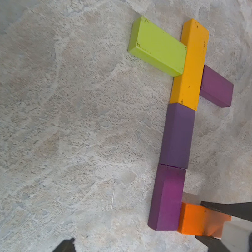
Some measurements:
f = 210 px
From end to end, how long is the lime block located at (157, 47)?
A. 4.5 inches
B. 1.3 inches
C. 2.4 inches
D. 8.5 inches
C
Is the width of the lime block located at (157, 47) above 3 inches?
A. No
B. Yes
A
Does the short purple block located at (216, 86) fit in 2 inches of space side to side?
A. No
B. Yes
B
